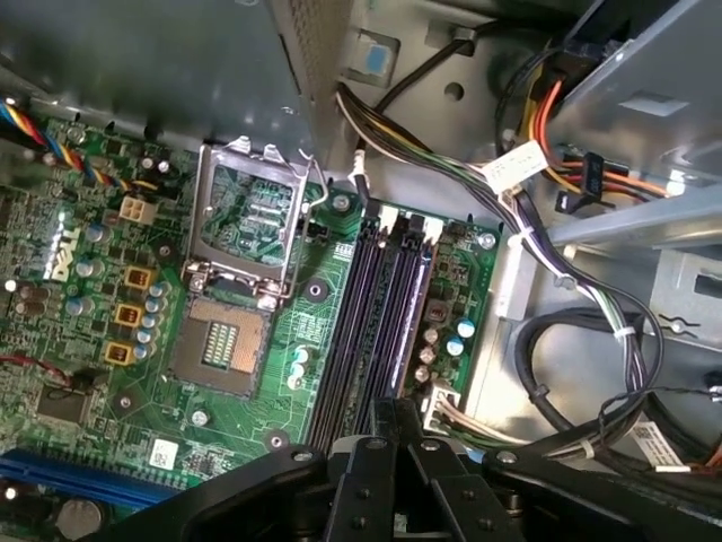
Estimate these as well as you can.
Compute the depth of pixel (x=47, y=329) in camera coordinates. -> ~0.214 m
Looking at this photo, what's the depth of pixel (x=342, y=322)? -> ~0.210 m
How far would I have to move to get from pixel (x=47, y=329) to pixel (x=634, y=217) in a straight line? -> ~0.251 m
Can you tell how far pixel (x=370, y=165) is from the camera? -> ~0.224 m
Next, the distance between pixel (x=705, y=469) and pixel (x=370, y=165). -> ~0.192 m
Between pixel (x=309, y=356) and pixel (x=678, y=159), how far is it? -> ~0.190 m
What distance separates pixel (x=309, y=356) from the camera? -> ~0.211 m
